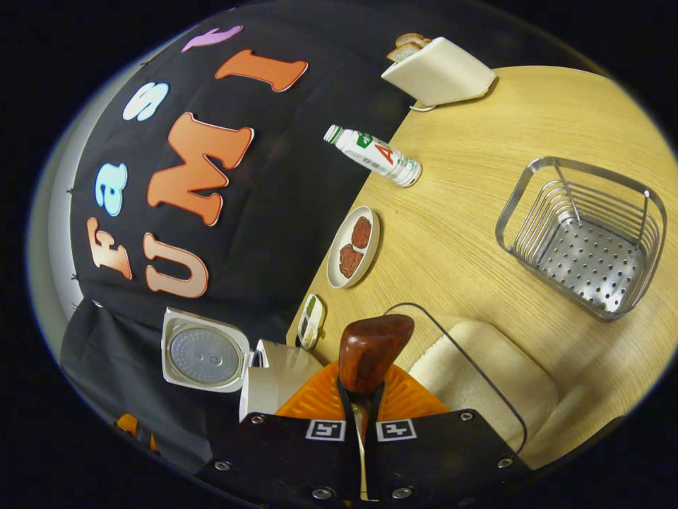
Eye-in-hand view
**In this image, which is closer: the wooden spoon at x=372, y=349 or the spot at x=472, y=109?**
the wooden spoon at x=372, y=349

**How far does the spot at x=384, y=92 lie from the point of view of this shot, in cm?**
53.0 cm

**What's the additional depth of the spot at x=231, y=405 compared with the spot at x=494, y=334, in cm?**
54.8 cm

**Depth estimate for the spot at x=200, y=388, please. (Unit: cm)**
42.2 cm

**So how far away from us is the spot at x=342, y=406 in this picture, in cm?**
8.1 cm

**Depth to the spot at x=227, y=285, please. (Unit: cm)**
82.3 cm

